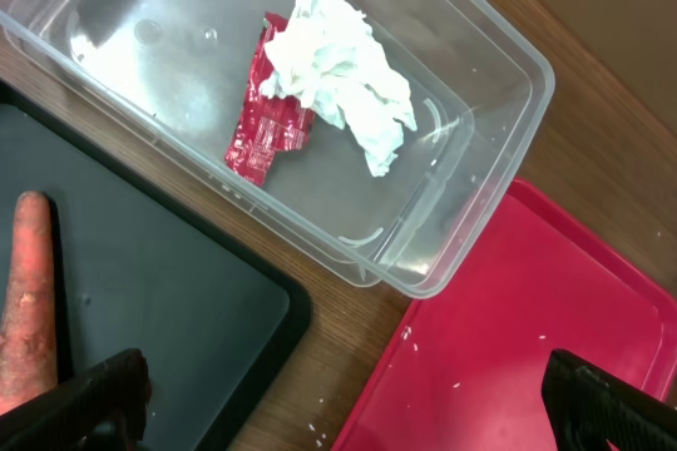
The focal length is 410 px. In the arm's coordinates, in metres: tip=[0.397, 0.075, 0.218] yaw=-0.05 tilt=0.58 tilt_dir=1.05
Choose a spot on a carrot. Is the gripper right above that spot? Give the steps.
Carrot: pixel (20, 376)
Going straight down, the gripper lands at: (264, 284)
Offset right in the picture ≈ -0.145 m
Offset up in the picture ≈ -0.048 m
Picture right, in the arm's axes = (cos(yaw), sin(yaw)) = (cos(-0.05), sin(-0.05)) = (0.999, -0.050)
Picture up, in the arm's axes = (-sin(yaw), cos(yaw)) = (0.050, 0.999)
Move = offset right × picture right + offset up × picture up = -0.145 × (0.999, -0.050) + (-0.048) × (0.050, 0.999) = (-0.147, -0.041) m
New position = tip + move = (0.397, 0.075) + (-0.147, -0.041) = (0.250, 0.034) m
Length of the move = √((-0.147)² + (-0.041)²) = 0.153 m
Lined up (within 0.02 m)? 0.153 ≥ 0.02, so no
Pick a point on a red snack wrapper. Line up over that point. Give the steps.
Red snack wrapper: pixel (275, 124)
Going straight down, the gripper lands at: (264, 284)
Offset right in the picture ≈ 0.004 m
Offset up in the picture ≈ 0.118 m
Picture right, in the arm's axes = (cos(yaw), sin(yaw)) = (cos(-0.05), sin(-0.05)) = (0.999, -0.050)
Picture up, in the arm's axes = (-sin(yaw), cos(yaw)) = (0.050, 0.999)
Move = offset right × picture right + offset up × picture up = 0.004 × (0.999, -0.050) + 0.118 × (0.050, 0.999) = (0.010, 0.118) m
New position = tip + move = (0.397, 0.075) + (0.010, 0.118) = (0.407, 0.193) m
Length of the move = √(0.010² + 0.118²) = 0.118 m
Lined up before moving (within 0.02 m)? 0.118 ≥ 0.02, so no
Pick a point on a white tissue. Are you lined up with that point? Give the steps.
White tissue: pixel (332, 70)
Going straight down, the gripper lands at: (264, 284)
Offset right in the picture ≈ 0.043 m
Offset up in the picture ≈ 0.158 m
Picture right, in the arm's axes = (cos(yaw), sin(yaw)) = (cos(-0.05), sin(-0.05)) = (0.999, -0.050)
Picture up, in the arm's axes = (-sin(yaw), cos(yaw)) = (0.050, 0.999)
Move = offset right × picture right + offset up × picture up = 0.043 × (0.999, -0.050) + 0.158 × (0.050, 0.999) = (0.051, 0.156) m
New position = tip + move = (0.397, 0.075) + (0.051, 0.156) = (0.448, 0.231) m
Length of the move = √(0.051² + 0.156²) = 0.164 m
Lined up (within 0.02 m)? 0.164 ≥ 0.02, so no
